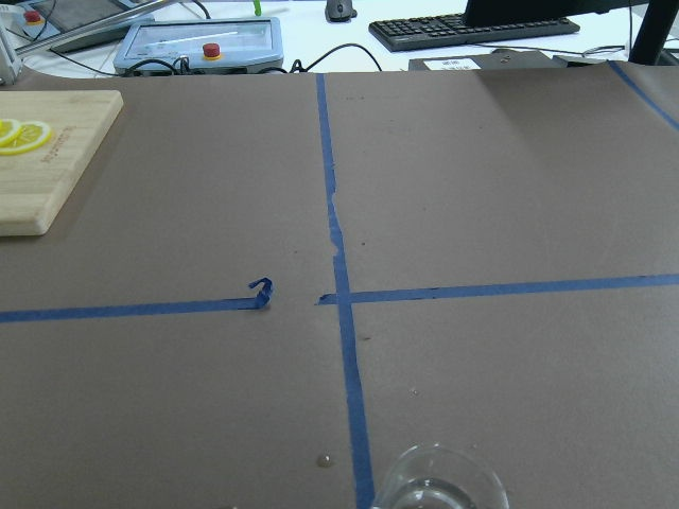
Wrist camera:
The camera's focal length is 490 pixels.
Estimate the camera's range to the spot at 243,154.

49.8 centimetres

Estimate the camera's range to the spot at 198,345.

32.4 centimetres

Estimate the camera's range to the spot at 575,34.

106.2 centimetres

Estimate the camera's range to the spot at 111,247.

39.2 centimetres

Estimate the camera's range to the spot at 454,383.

30.5 centimetres

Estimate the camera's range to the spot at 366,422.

28.4 centimetres

